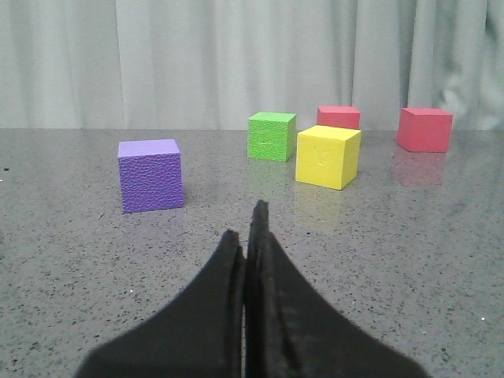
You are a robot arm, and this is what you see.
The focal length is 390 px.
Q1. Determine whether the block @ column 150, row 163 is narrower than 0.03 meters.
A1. No.

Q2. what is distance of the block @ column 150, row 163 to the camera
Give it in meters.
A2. 0.381 meters or so.

